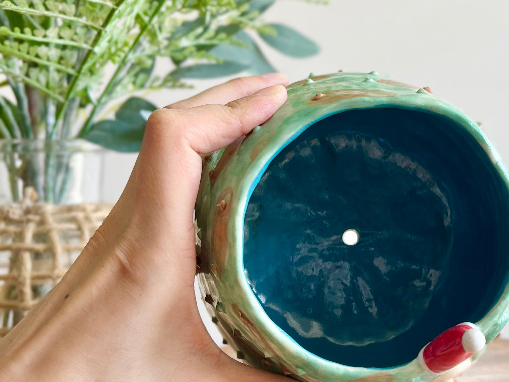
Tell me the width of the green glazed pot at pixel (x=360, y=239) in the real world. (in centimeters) 11.5
